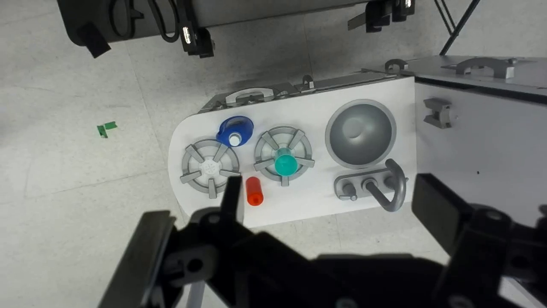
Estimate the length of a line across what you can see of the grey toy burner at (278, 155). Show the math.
True size: about 13.2 cm
Edges: (259, 171), (305, 136)
Size in pixels = sqrt((305 - 259)^2 + (171 - 136)^2) = 58 px
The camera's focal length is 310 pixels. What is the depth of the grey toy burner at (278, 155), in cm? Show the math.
Distance = focal length * true size / size in pixels = 310 * 13.2 / 58 = 70.6 cm
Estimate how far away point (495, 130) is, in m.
0.478
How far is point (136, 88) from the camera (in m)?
1.098
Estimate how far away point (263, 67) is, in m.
1.100
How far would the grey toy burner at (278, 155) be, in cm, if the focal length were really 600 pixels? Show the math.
Distance = focal length * true size / size in pixels = 600 * 13.2 / 58 = 136.6 cm
